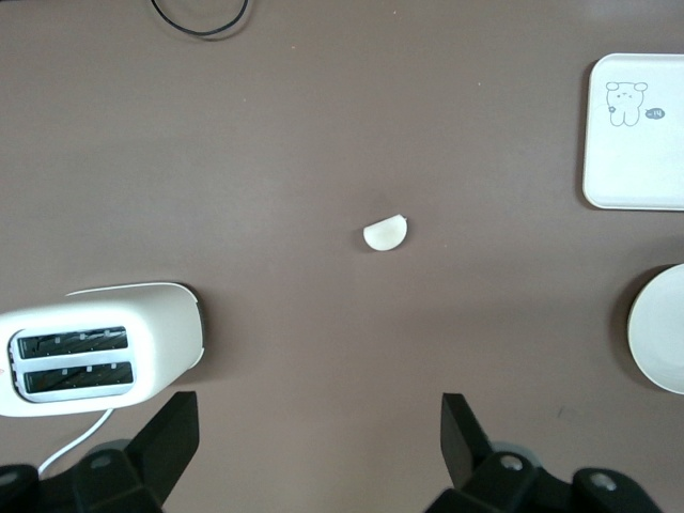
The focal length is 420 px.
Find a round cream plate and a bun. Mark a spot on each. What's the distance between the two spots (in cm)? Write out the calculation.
Round cream plate: pixel (663, 342), depth ≈ 61.8 cm
Bun: pixel (385, 232), depth ≈ 59.4 cm
Offset in the image plane ≈ 45.2 cm
Depth offset = 61.8 − 59.4 = 2.4 cm
Straight-line distance = √(offset in the image plane² + depth offset²) = √(45.2² + 2.4²) = 45.3 cm
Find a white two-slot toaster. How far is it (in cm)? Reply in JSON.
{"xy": [96, 346], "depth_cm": 51.9}
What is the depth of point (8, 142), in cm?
60.9
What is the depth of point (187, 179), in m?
0.612
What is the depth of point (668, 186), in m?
0.602
